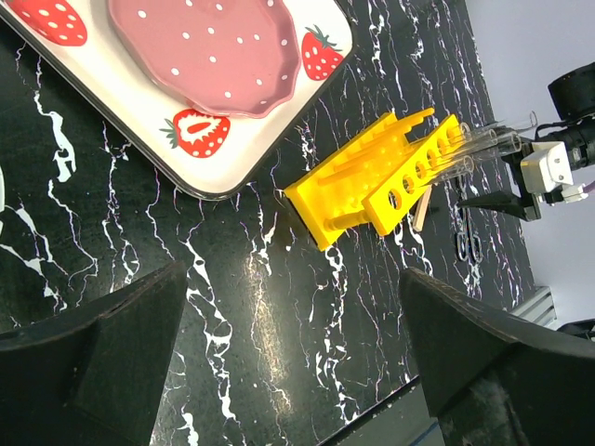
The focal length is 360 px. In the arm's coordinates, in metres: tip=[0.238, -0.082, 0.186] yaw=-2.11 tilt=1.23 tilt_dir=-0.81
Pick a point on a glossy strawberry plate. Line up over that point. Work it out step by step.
Glossy strawberry plate: at (189, 127)
Going straight down, the gripper lands at: (157, 296)
Error right in the picture ≈ 0.009 m
Error up in the picture ≈ 0.147 m
Picture right, in the arm's axes = (cos(yaw), sin(yaw)) = (cos(-2.11), sin(-2.11)) = (-0.513, -0.858)
Picture up, in the arm's axes = (-sin(yaw), cos(yaw)) = (0.858, -0.513)
Move = error right · picture right + error up · picture up = 0.009 · (-0.513, -0.858) + 0.147 · (0.858, -0.513) = (0.122, -0.083) m
Target = tip + move = (0.238, -0.082) + (0.122, -0.083) = (0.360, -0.165) m
Distance to move = √(0.122² + (-0.083)²) = 0.148 m
Lined up before the move (within 0.02 m)? 0.148 ≥ 0.02, so no
